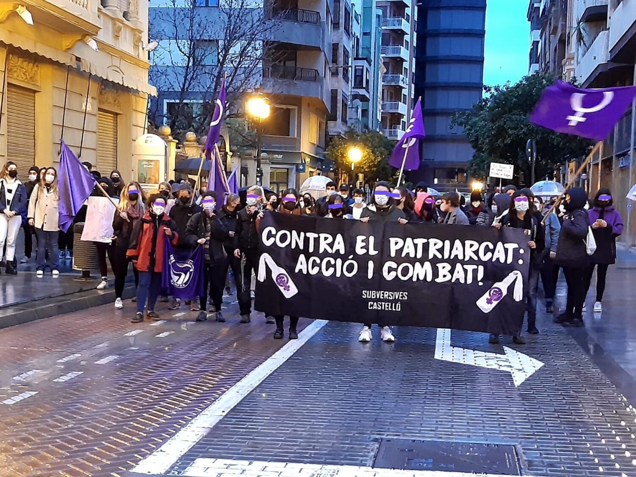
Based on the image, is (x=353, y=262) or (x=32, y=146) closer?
(x=353, y=262)

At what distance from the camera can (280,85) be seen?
148 ft

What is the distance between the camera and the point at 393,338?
9531 millimetres

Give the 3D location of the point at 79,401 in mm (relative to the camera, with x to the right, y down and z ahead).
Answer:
(-1982, 1359, 6547)

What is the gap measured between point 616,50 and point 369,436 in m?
23.8

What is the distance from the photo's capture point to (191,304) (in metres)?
12.1

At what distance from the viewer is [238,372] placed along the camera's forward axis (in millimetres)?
7668

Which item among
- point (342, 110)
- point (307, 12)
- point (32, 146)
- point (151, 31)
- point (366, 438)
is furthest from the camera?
point (342, 110)

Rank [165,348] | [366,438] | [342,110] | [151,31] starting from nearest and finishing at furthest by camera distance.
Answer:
[366,438], [165,348], [151,31], [342,110]

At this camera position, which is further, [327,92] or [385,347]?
[327,92]

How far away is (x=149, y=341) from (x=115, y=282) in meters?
2.92

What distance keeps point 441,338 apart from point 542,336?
138 cm

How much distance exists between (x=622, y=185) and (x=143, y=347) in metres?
23.3

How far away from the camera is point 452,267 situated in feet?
29.7

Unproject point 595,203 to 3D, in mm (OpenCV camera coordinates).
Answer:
(4180, -531, 11867)

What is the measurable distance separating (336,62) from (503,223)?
47.2 meters

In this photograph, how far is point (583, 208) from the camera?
10672 millimetres

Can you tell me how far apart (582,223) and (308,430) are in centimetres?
614

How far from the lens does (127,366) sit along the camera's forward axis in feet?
26.0

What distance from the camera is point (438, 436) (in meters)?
5.75

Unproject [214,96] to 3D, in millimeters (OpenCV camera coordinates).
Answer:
(-3890, -5314, 29516)

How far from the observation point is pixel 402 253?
9148 millimetres

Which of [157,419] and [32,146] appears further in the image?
[32,146]
